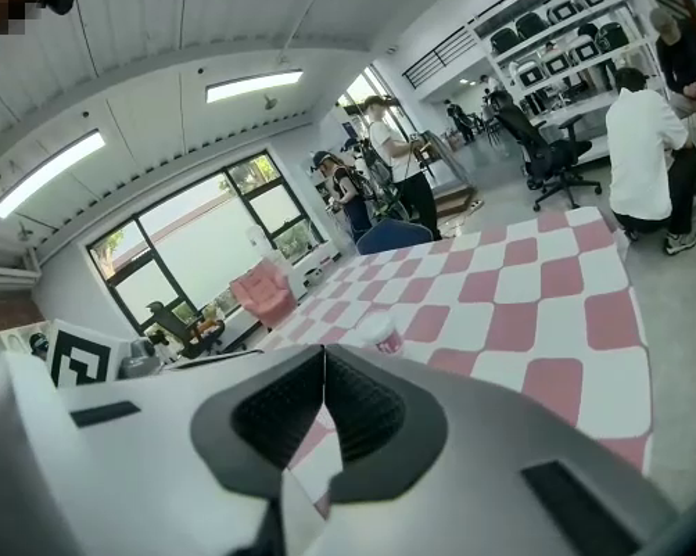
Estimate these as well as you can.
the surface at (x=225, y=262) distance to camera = 3.10 meters
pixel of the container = (x=377, y=334)
